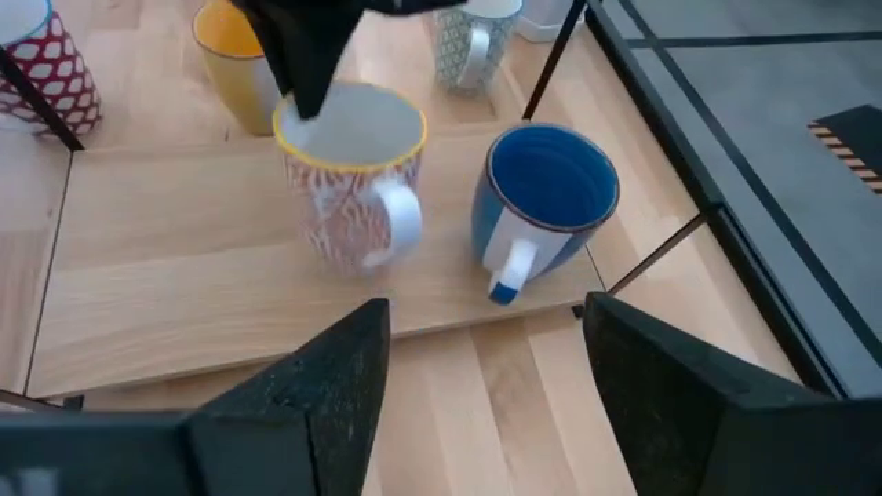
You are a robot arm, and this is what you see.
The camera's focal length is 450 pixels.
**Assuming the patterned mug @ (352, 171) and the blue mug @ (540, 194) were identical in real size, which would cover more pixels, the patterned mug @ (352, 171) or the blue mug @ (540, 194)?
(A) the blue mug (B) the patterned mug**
B

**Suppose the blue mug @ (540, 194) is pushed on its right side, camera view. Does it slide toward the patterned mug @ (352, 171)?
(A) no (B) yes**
B

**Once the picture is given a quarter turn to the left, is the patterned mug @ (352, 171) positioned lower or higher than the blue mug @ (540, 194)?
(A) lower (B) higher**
A

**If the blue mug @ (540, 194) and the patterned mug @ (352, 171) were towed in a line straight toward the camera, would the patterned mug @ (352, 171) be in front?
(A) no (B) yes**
B

